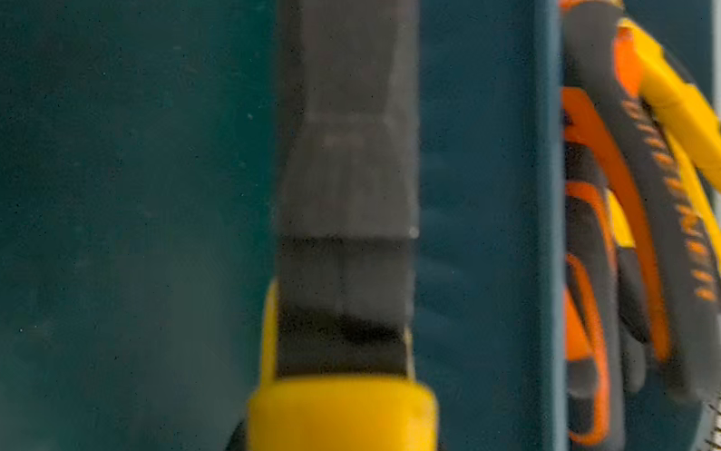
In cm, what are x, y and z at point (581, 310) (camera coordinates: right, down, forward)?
(5.9, 2.0, 17.3)

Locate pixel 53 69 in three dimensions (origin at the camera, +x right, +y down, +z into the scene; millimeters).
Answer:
(-64, -30, 121)

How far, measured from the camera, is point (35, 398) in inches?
5.13

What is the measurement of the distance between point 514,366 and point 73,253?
111mm

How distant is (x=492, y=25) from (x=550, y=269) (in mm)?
61

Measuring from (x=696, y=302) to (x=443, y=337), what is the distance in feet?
0.254

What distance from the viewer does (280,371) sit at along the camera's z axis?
6.4 centimetres

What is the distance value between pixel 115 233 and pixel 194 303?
1.11 inches

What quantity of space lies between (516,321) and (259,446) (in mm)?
113

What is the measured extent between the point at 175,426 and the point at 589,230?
118 millimetres

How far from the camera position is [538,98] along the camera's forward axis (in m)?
0.150

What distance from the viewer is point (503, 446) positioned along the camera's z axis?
175 millimetres

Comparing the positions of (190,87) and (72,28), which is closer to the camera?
(72,28)

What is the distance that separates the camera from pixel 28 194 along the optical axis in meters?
0.122

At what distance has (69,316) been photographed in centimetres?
13.2

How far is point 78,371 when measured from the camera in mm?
136

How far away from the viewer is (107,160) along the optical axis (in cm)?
13.2

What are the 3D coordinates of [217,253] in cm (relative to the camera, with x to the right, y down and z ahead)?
(-3.7, 0.6, 15.8)

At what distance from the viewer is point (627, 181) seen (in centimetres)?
13.7
